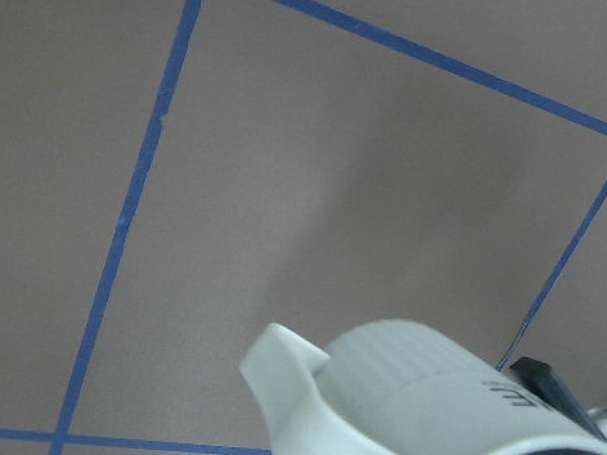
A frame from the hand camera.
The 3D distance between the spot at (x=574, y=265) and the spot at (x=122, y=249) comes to 16 inches.
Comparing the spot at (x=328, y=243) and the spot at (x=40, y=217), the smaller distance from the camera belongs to the spot at (x=40, y=217).
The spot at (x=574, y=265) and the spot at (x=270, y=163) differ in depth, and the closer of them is the spot at (x=270, y=163).
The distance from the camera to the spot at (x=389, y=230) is 19 inches.
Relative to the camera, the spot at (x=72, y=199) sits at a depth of 17 inches.
